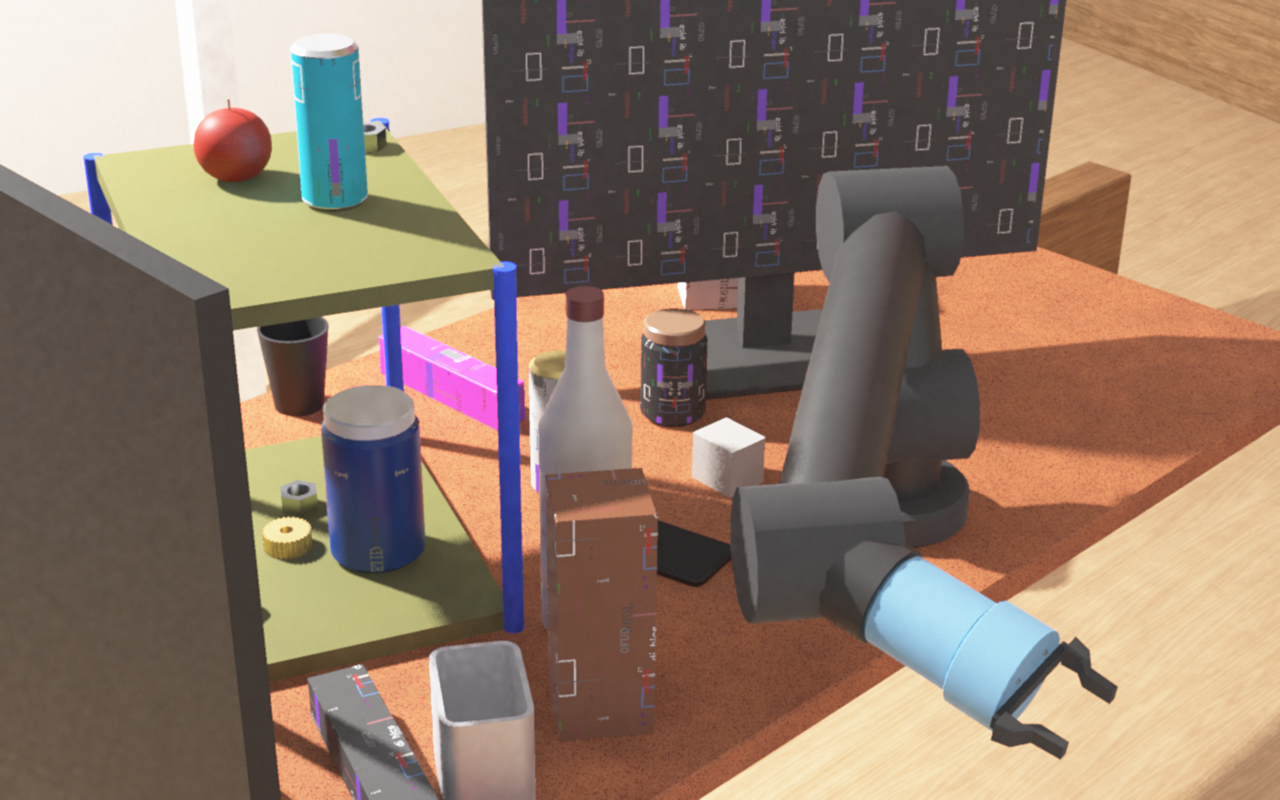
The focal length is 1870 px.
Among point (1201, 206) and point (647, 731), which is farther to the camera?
point (1201, 206)

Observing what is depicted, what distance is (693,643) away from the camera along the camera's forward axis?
155.1 cm

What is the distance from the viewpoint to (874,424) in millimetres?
1456

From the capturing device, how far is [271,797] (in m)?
1.078

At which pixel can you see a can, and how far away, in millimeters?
(329,122), 1469 millimeters

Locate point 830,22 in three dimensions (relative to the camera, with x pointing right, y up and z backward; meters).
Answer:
(0.190, 0.376, -1.859)

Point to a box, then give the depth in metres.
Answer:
(450, 377), 1.896 metres

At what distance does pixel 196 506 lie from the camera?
0.994m

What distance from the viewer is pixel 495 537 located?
169.4cm

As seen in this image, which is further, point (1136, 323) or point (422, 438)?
point (1136, 323)

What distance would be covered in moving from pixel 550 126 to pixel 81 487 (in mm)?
843

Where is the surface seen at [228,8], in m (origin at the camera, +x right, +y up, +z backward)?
(-0.727, 0.691, -3.294)

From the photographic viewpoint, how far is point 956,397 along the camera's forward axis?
164.4 centimetres

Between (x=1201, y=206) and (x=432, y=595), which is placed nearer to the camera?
(x=432, y=595)

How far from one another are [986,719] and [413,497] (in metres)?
0.544

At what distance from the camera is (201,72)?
3.300 meters

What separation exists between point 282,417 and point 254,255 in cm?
48.6

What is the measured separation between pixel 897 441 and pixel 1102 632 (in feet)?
4.995

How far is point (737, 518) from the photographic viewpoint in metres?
1.402
